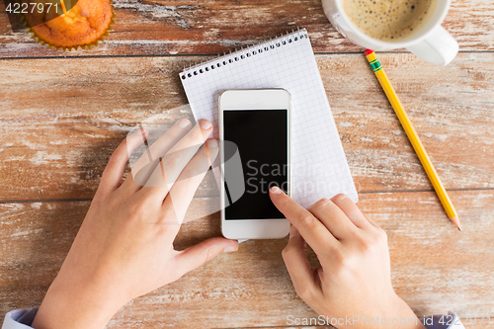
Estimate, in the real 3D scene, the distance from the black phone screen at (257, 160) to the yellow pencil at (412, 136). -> 132 mm
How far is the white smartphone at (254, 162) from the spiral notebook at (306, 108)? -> 63 mm
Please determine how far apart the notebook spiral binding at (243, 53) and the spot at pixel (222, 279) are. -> 191 mm
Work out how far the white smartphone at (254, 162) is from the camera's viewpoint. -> 351 mm
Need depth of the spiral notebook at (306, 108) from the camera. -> 354 mm
